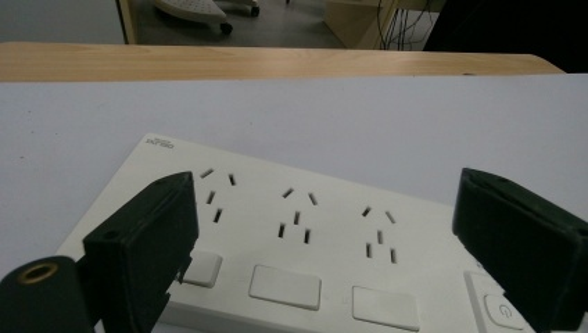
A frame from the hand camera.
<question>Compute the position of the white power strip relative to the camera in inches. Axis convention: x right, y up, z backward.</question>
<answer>(0.6, -1.6, -5.6)</answer>
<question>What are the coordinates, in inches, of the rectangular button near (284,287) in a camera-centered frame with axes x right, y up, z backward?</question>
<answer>(-0.2, -2.0, -5.0)</answer>
